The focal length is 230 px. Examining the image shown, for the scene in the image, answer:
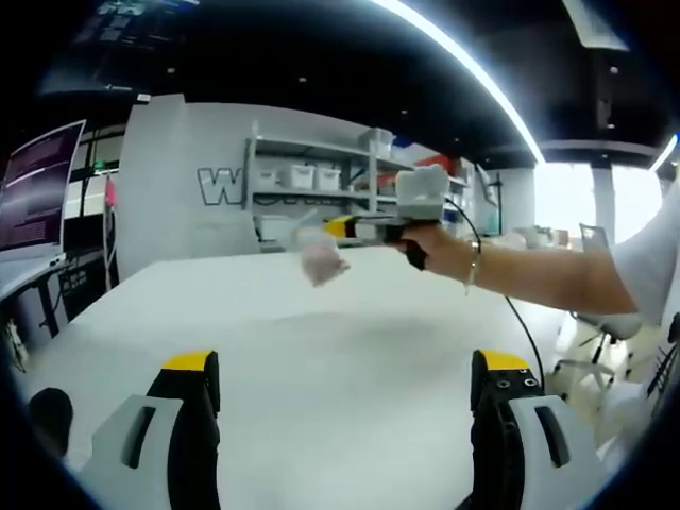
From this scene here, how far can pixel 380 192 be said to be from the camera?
3.214m

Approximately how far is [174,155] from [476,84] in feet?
13.107

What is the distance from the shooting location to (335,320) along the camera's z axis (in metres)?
0.371

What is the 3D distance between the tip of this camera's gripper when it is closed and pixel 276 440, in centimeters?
10.7

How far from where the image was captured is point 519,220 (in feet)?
13.172

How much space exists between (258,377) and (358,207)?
323.5 centimetres

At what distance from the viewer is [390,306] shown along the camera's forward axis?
0.432 meters

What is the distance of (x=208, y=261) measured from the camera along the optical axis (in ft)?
2.924

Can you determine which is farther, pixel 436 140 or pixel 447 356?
pixel 436 140

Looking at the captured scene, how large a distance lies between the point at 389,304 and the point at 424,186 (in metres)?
0.258

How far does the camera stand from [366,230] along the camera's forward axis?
312 millimetres

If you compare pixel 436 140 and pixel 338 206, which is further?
pixel 436 140

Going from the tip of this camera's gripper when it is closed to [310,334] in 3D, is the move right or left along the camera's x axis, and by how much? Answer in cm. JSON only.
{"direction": "left", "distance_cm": 4.7}

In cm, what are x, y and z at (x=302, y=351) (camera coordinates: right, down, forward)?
(-5.4, 12.4, 27.1)

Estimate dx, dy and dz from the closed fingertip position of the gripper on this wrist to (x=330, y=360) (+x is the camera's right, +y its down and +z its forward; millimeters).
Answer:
(-13, 76, 126)

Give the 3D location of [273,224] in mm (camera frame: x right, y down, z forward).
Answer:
(-807, -347, 2493)

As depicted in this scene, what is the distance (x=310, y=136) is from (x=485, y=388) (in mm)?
3424

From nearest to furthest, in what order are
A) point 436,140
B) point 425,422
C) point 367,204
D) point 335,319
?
point 425,422 → point 335,319 → point 367,204 → point 436,140

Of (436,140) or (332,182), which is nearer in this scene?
(332,182)

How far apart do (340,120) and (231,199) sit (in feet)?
6.869

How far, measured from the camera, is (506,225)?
4342mm

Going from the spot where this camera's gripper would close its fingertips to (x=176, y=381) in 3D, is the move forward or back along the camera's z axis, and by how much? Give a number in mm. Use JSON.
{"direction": "back", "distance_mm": 62}

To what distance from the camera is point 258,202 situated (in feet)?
8.597

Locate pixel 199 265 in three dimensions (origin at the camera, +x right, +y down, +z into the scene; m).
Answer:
(-0.612, 0.043, 0.815)

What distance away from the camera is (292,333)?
318 millimetres

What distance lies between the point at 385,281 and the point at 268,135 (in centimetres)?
284.5

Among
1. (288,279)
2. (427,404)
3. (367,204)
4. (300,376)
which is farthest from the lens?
(367,204)
